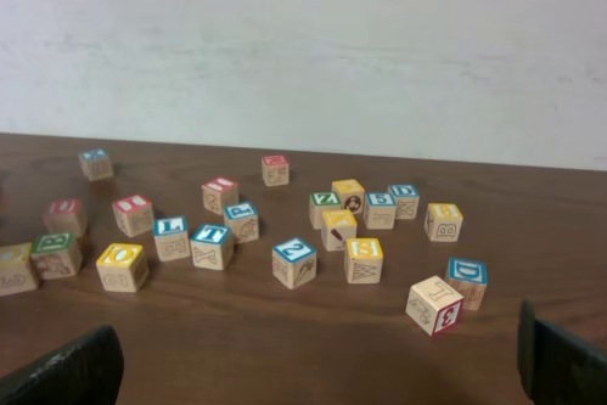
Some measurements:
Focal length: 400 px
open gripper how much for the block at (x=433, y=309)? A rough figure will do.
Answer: 4 centimetres.
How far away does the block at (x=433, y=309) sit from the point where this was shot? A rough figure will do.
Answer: 29 centimetres.
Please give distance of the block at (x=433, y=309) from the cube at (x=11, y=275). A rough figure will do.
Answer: 34 centimetres.
